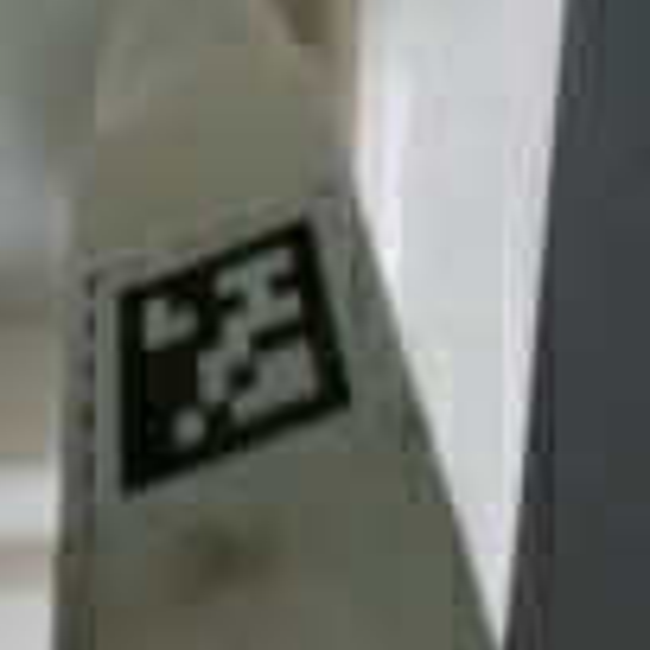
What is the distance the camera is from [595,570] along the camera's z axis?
19.9cm

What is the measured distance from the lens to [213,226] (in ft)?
0.341

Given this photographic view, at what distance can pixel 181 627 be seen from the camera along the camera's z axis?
0.074m

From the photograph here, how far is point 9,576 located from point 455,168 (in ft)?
0.229

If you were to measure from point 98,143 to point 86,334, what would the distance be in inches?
0.97

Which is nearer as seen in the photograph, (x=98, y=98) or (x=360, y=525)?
(x=360, y=525)

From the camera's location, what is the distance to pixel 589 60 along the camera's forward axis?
0.170 metres

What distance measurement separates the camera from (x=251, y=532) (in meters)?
0.079

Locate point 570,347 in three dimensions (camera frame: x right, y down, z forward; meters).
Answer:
(0.043, 0.002, 0.185)

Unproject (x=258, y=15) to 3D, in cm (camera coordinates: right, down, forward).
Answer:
(-0.9, -2.4, 13.8)

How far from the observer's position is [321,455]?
0.082 metres

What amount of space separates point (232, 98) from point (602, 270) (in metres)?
0.087

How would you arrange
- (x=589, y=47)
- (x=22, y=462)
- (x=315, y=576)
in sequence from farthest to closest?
1. (x=589, y=47)
2. (x=22, y=462)
3. (x=315, y=576)

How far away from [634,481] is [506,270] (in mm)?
63

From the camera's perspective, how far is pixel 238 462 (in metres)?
0.083

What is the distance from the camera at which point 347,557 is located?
76 mm

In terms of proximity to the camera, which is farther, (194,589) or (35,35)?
(35,35)
